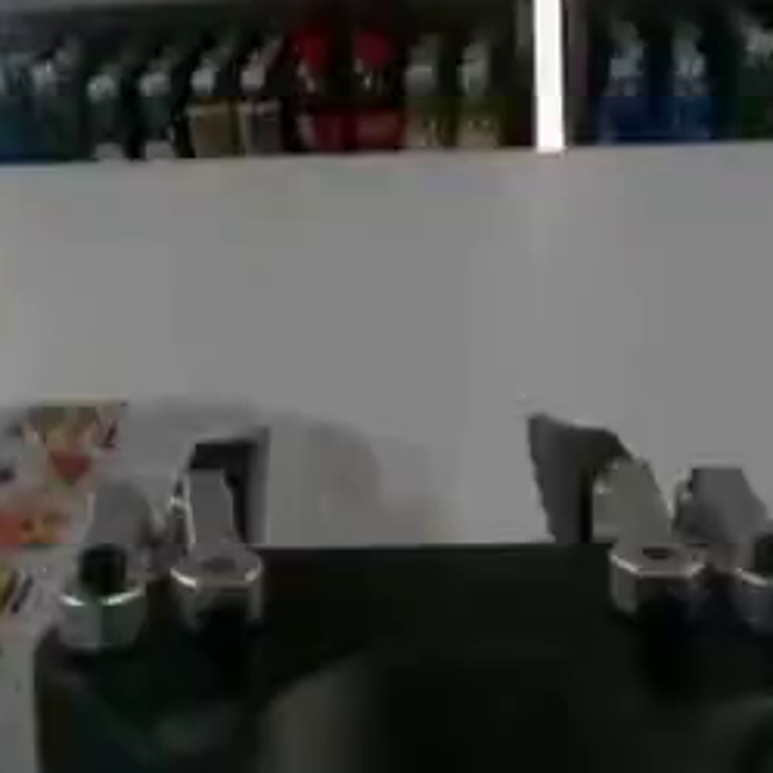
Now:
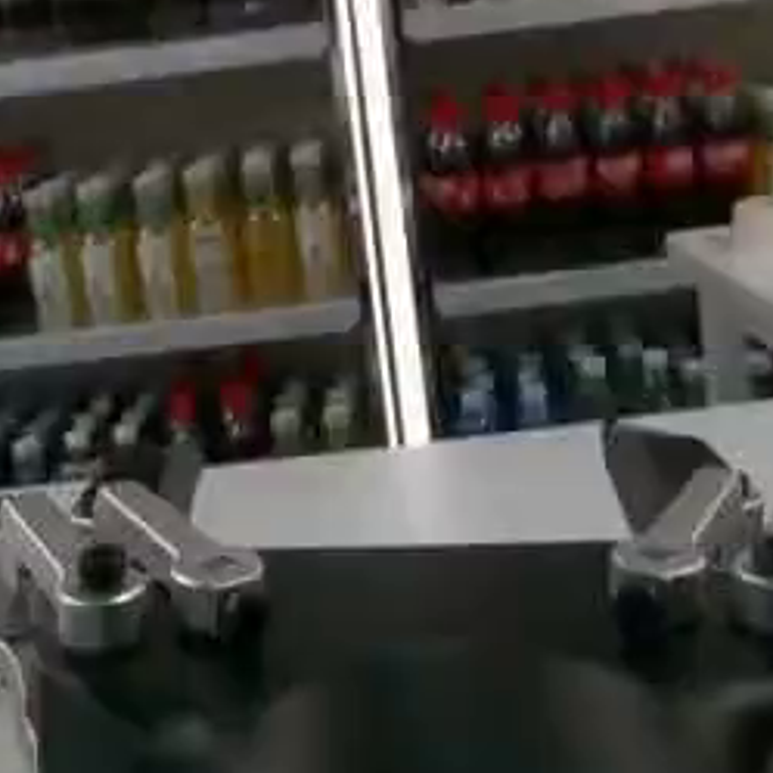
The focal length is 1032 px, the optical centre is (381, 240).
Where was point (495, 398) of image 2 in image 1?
[645, 71]
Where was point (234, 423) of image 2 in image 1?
[366, 75]
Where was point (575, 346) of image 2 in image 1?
[742, 14]
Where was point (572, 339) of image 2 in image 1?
[739, 6]
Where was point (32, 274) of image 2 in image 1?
out of view
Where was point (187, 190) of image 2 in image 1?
out of view
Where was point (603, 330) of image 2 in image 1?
out of view
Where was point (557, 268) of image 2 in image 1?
out of view
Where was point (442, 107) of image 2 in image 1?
out of view
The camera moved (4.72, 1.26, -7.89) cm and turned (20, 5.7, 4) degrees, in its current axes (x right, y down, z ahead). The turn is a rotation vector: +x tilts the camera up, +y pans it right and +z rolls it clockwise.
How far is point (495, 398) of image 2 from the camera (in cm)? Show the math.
In image 1: (645, 71)
Lens distortion: small
Corrected for the turn = (645, 71) rotated by (-20, -5.7, -4) degrees = (538, 420)
Parallax in x = 538 - 495 = 43 px
Pixels from centre = 538 - 381 = 157 px
Depth = (focal length · move right - pixels from centre · move ahead) / parallax = (1032 · 4.72 - 157 · (-7.89)) / 43 = (4871.04 - (-1238.73)) / 43 = 6109.77 / 43 = 142.1 cm
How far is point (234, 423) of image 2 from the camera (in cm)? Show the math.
In image 1: (366, 75)
Lens distortion: small
Corrected for the turn = (366, 75) rotated by (-20, -5.7, -4) degrees = (263, 444)
Parallax in x = 263 - 234 = 29 px
Pixels from centre = 263 - 381 = -118 px
Depth = (focal length · move right - pixels from centre · move ahead) / parallax = (1032 · 4.72 - (-118) · (-7.89)) / 29 = (4871.04 - 931.02) / 29 = 3940.02 / 29 = 135.9 cm
